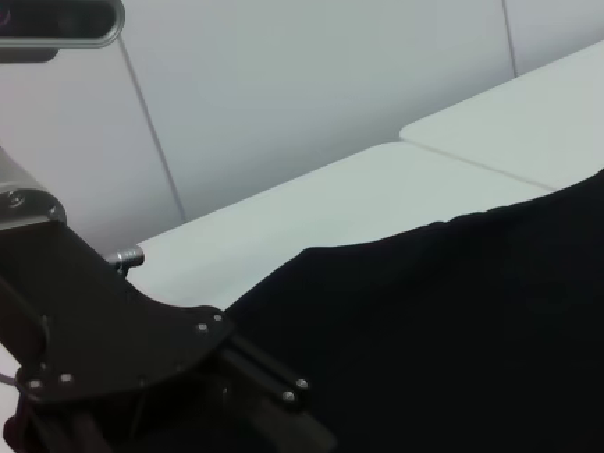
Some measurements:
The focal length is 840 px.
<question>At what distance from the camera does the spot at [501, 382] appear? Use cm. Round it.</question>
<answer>42</answer>
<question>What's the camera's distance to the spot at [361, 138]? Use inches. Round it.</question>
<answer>35</answer>
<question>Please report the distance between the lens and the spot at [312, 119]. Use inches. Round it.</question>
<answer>34</answer>
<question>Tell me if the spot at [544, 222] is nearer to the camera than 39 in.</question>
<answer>yes</answer>
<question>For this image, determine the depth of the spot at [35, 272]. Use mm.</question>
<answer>329</answer>
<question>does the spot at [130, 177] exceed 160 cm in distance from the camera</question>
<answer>no</answer>
